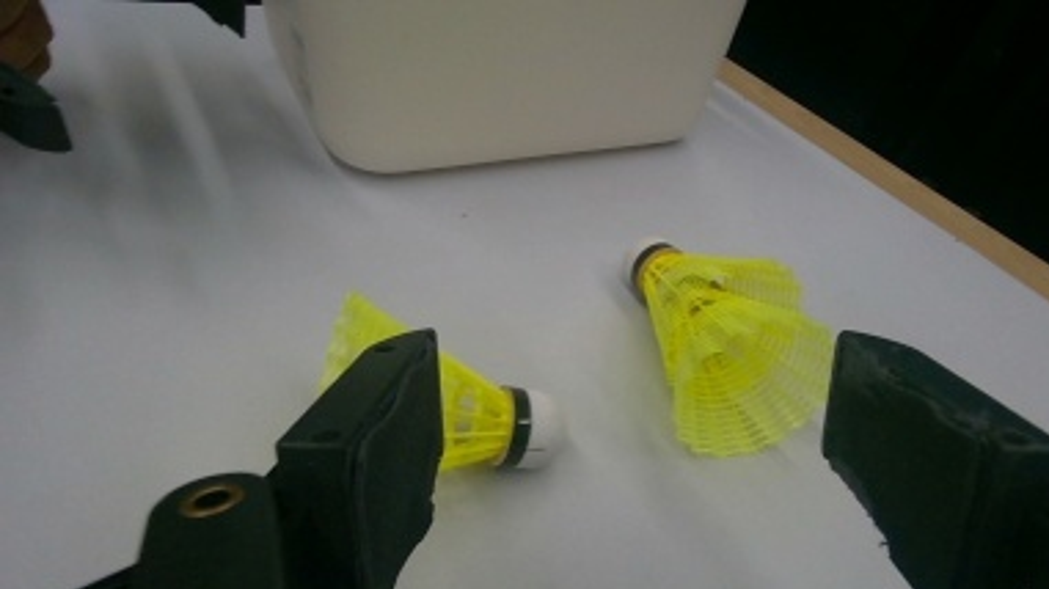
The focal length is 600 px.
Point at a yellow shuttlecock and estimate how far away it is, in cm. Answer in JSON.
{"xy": [730, 378], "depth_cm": 24.6}
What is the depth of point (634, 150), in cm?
38.7
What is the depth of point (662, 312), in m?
0.248
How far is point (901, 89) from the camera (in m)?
1.329
